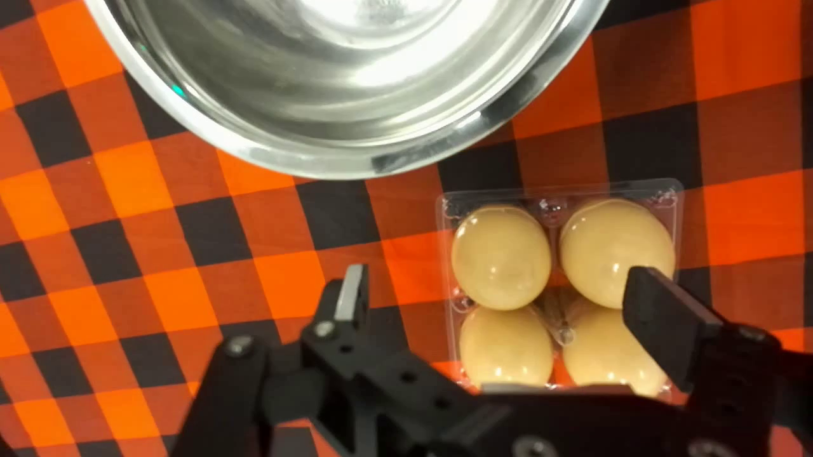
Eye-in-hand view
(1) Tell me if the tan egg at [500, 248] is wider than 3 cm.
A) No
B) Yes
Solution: B)
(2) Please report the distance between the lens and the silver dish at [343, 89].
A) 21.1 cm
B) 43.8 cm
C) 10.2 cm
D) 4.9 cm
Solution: A)
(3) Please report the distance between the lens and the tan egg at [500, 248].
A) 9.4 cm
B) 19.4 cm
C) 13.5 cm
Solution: B)
